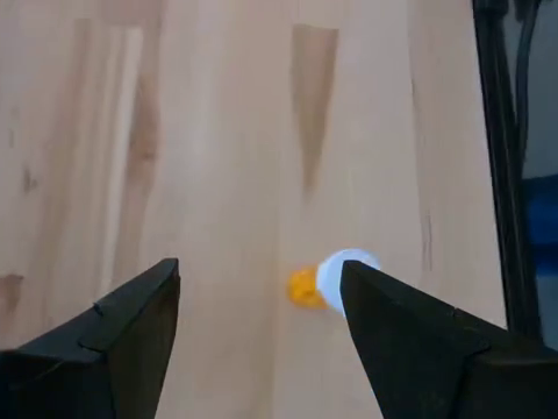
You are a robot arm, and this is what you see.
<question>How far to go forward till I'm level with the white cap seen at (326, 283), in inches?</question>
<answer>1.3</answer>
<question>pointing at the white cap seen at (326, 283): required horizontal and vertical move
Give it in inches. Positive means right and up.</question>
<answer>+1.0, -0.9</answer>
